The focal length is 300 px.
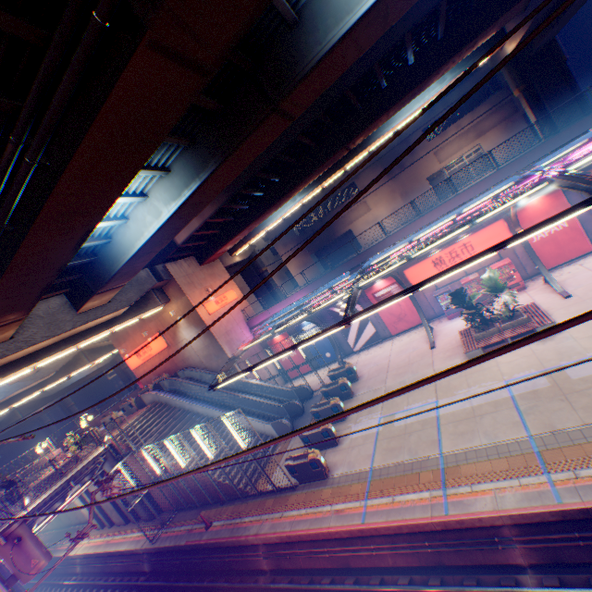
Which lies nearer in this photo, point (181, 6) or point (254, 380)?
point (181, 6)

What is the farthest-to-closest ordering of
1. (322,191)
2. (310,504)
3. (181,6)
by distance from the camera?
(322,191) → (310,504) → (181,6)

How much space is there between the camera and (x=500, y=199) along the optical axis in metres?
17.4

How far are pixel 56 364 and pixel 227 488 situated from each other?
21.7 m

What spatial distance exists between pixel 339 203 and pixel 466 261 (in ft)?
122

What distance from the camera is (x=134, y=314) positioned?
72.7 feet

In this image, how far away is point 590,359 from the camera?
4.31 metres

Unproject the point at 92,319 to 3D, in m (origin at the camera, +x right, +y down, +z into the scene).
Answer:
(-12.59, 1.46, 18.27)

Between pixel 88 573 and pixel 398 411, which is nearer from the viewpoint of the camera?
pixel 398 411

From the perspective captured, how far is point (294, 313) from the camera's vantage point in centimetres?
2158

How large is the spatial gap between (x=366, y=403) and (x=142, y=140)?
8.67 m

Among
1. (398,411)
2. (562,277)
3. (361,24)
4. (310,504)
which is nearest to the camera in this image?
(361,24)

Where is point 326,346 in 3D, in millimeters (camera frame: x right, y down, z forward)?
(2645, 4436, 26047)

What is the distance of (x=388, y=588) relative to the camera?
916 centimetres

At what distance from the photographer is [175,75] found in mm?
6453

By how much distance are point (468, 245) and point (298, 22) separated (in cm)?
1618

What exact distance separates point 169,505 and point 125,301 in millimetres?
13800

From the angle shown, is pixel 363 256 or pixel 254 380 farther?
pixel 254 380

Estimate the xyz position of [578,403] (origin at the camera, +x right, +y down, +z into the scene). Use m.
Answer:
(9.41, 3.59, 9.86)

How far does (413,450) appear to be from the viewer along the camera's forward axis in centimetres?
1224

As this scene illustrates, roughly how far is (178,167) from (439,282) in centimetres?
1808

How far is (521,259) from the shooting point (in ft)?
62.0

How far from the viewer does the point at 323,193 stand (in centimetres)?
4234
